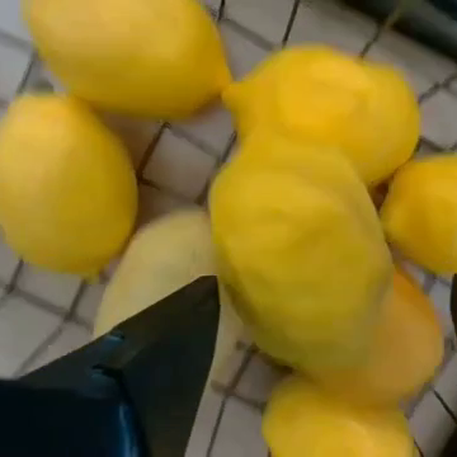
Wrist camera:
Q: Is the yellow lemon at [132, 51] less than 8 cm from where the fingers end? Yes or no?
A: no
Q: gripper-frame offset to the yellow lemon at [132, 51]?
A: left: 6.0 cm; up: 6.2 cm; forward: 4.4 cm
